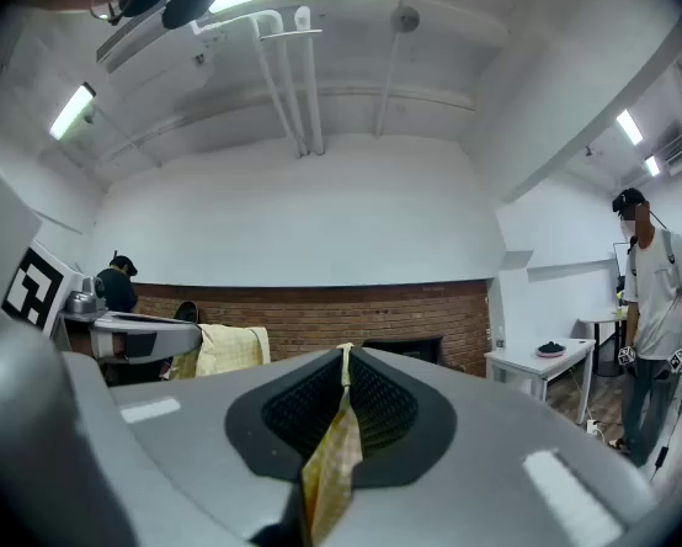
(1) What is the distance between the camera and the spot at pixel (331, 281)?
1. 149 centimeters
2. 553 centimeters
3. 287 centimeters
4. 77 centimeters
Solution: 1. 149 centimeters
(2) What is the distance between the camera and the spot at pixel (451, 128)?
1. 155 centimeters
2. 89 centimeters
Solution: 1. 155 centimeters
(3) What is the distance between the camera and the spot at pixel (454, 102)?
1. 186 centimeters
2. 124 centimeters
3. 280 centimeters
4. 82 centimeters
Solution: 2. 124 centimeters
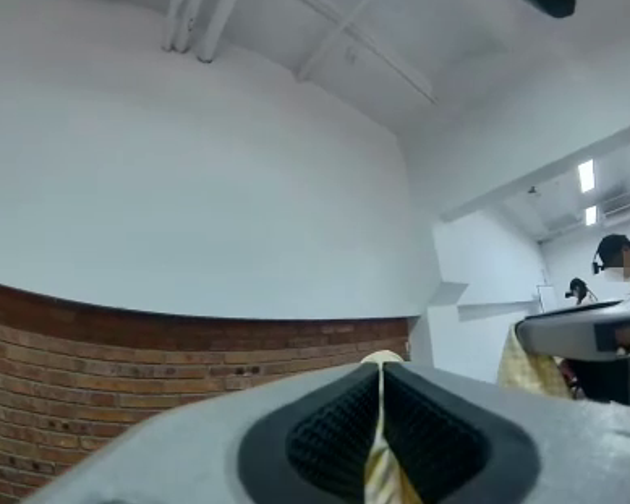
(4) What is the distance between the camera and the spot at pixel (507, 245)?
1. 652 centimeters
2. 311 centimeters
Solution: 2. 311 centimeters
(5) What is the distance between the camera and the spot at pixel (488, 102)?
1. 131 centimeters
2. 266 centimeters
Solution: 1. 131 centimeters
(6) What is the distance between the camera and the spot at pixel (480, 339)?
1. 212 centimeters
2. 45 centimeters
3. 98 centimeters
Solution: 1. 212 centimeters
